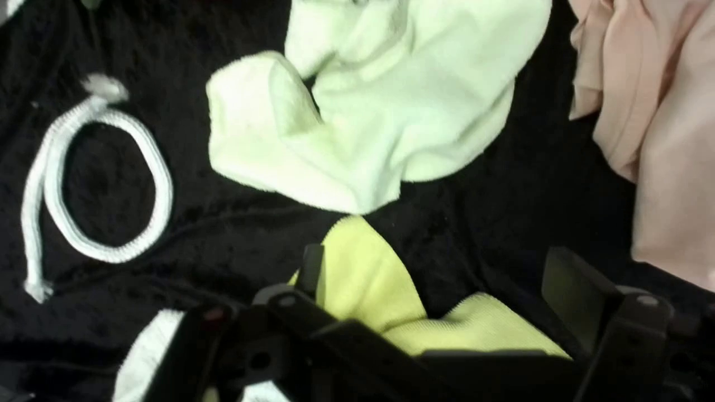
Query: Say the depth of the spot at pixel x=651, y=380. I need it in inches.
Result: around 3.1 inches
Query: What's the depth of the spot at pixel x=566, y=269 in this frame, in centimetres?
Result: around 14.4 centimetres
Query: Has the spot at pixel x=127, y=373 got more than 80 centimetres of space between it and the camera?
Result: no
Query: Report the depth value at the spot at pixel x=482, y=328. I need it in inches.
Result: around 11.5 inches
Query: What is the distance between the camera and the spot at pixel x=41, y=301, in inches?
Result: around 15.8 inches
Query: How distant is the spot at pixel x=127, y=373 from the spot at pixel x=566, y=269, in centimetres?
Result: around 39.0 centimetres
